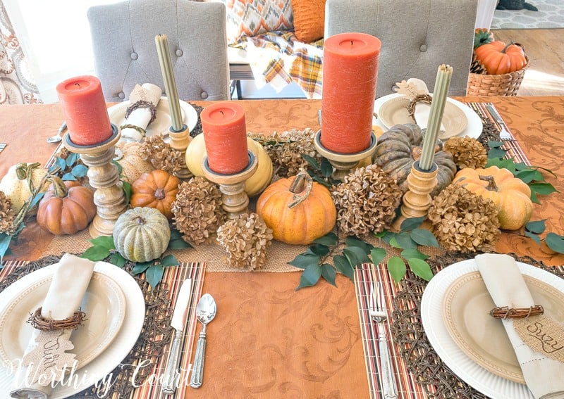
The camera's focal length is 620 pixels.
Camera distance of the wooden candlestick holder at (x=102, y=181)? Looks like 1132 mm.
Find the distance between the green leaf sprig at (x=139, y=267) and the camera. Roughly 1111 mm from the viewpoint.
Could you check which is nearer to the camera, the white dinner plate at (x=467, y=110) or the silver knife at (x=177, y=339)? The silver knife is nearer.
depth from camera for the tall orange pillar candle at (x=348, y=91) That's 1058 mm.
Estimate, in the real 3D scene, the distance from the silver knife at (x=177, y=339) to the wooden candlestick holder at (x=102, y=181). About 328 mm, straight-line.
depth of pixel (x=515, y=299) Approximately 998 mm.
